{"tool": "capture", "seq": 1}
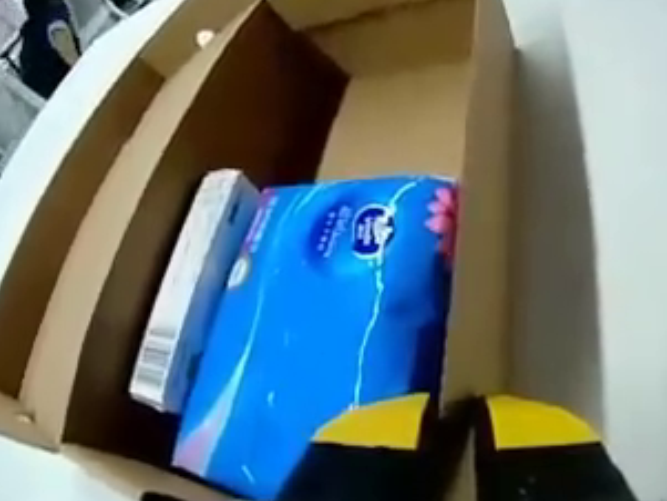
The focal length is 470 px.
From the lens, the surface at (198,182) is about 0.243 m away.
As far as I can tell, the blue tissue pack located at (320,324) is 0.161 m from the camera.
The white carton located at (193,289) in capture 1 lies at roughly 0.196 m from the camera.
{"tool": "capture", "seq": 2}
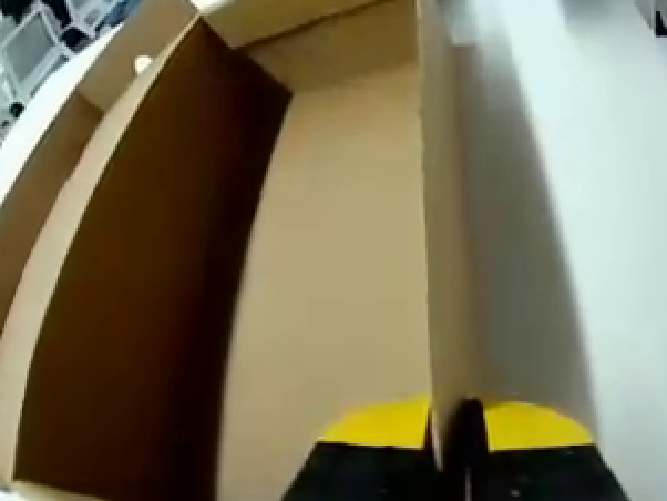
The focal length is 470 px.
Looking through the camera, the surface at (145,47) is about 0.310 m away.
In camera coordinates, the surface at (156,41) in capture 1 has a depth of 0.336 m.
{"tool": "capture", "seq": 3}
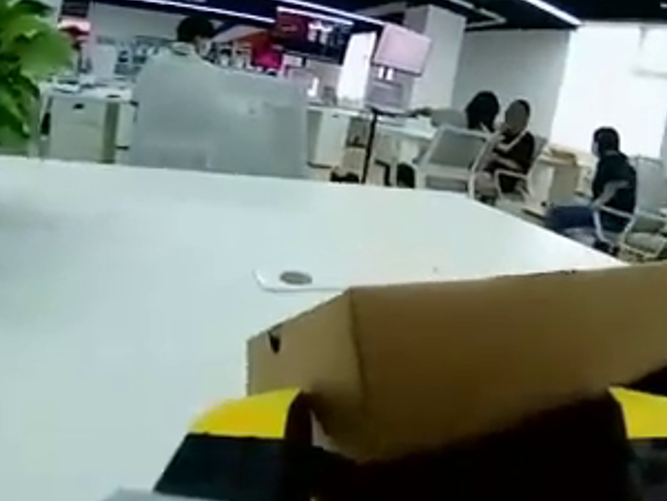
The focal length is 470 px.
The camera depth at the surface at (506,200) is 3.580 m.
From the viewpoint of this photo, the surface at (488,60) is 5.434 m away.
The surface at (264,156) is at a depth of 1.157 m.
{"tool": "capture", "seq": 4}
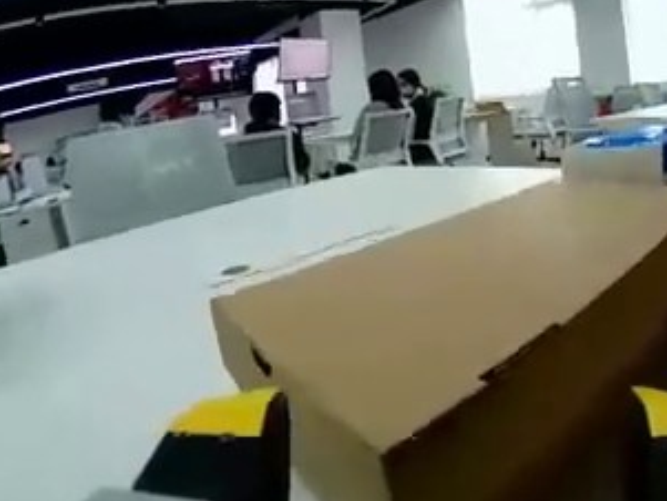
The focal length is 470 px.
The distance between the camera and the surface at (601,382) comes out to 0.179 m.
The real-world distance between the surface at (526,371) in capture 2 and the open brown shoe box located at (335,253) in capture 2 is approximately 0.109 m.
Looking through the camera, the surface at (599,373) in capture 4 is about 0.175 m away.
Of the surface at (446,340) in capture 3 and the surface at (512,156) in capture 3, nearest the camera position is the surface at (446,340) in capture 3.
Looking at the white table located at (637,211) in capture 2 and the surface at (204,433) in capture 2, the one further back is the surface at (204,433) in capture 2.
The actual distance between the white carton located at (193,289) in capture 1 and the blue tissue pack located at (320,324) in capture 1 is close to 0.067 m.
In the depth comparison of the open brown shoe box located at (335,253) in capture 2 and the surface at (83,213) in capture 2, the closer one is the surface at (83,213) in capture 2.
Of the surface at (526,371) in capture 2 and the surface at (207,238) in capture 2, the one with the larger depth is the surface at (207,238) in capture 2.
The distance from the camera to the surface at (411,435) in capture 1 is 0.094 m.
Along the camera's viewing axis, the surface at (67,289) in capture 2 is 0.176 m out.
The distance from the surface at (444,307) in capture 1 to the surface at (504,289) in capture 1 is 0.036 m.
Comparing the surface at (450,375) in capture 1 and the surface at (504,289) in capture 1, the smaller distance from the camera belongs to the surface at (450,375) in capture 1.
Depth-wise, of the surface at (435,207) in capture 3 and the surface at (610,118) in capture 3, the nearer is the surface at (435,207) in capture 3.
